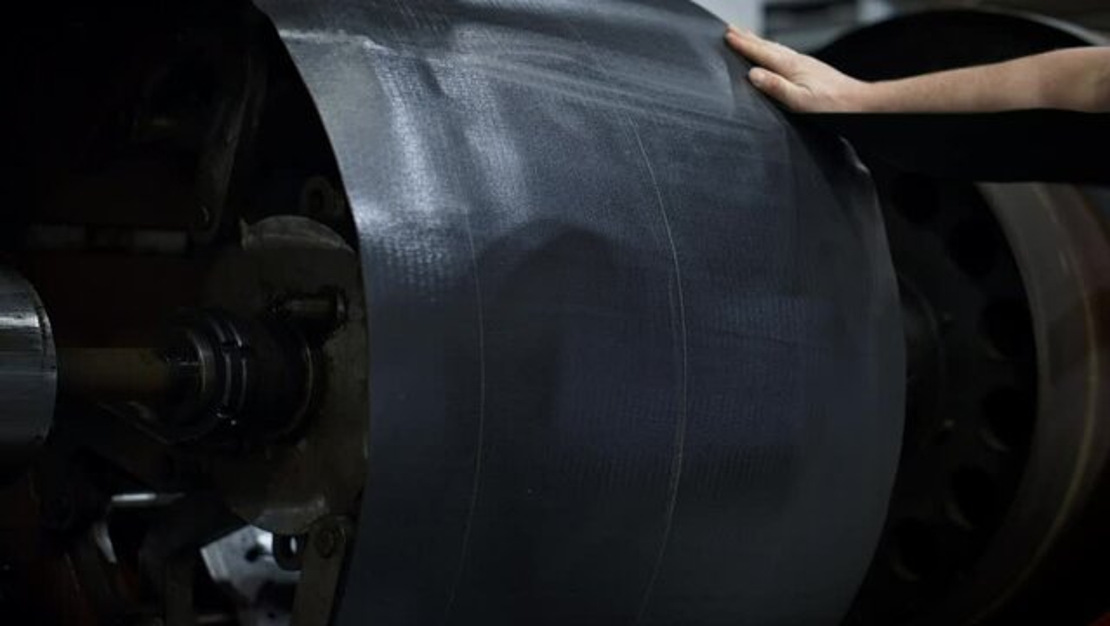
Please work out how wide the bolt hole seen at (1008, 419) is. (Unit: cm) About 7 cm across.
Measure the width of the bolt seen at (315, 310) from the image. (Unit: cm) About 3 cm across.
What is the maximum extent of the reflective metal part seen at (343, 383)? (Unit: cm) Best guess, 32 cm.
